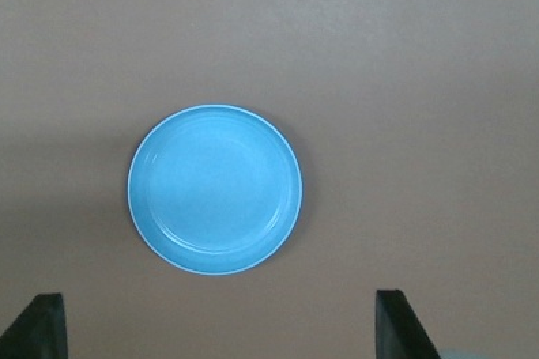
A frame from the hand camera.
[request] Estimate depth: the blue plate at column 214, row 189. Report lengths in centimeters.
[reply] 61.5cm
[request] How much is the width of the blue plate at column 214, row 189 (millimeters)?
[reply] 199mm
